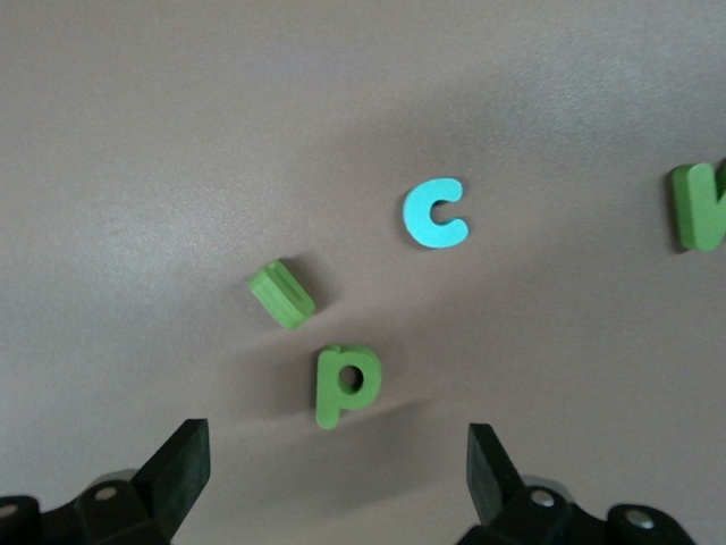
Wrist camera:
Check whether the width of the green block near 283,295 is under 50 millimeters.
yes
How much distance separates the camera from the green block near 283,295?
15.0 centimeters
